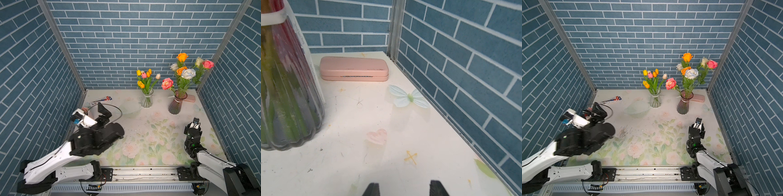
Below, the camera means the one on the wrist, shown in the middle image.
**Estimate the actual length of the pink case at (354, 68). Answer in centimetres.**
Around 16.8 centimeters long.

